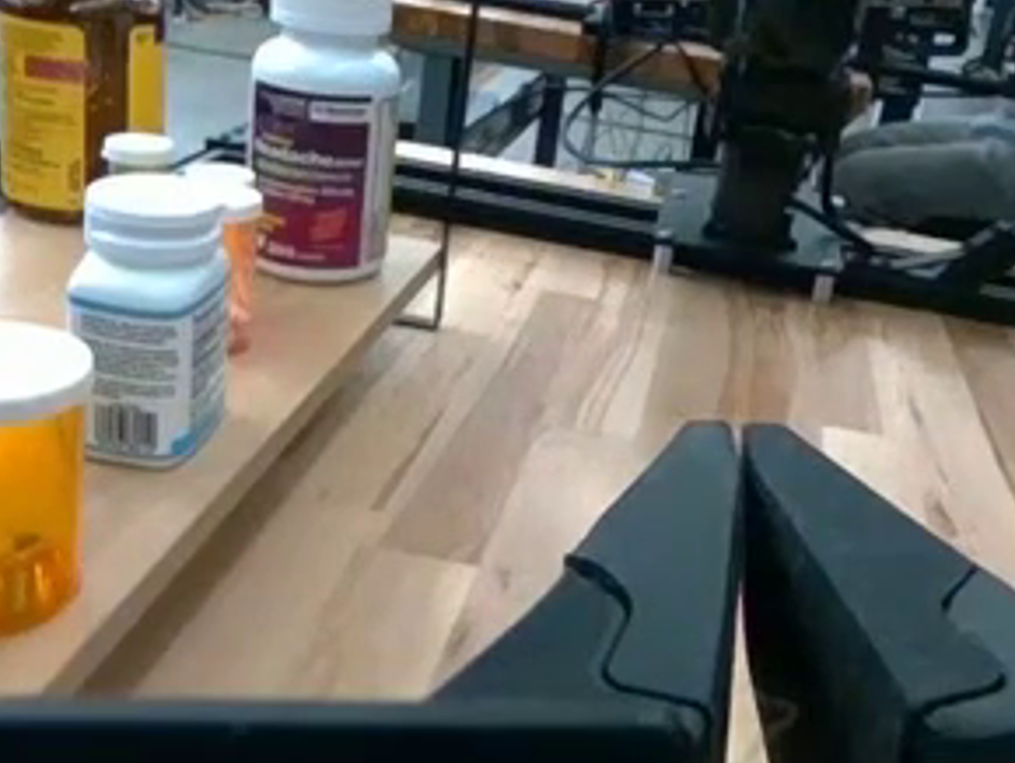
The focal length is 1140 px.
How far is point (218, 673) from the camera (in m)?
0.335
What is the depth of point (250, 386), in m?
0.413
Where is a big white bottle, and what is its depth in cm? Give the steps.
Position in the image: (323, 138)
Edges: (250, 127), (397, 127)
Size in pixels = 397 - 250 = 147 px
Real size ≈ 6.2 cm
Depth = focal length * real size / size in pixels = 1140 * 6.2 / 147 = 48.1 cm
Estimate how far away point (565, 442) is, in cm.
50.4
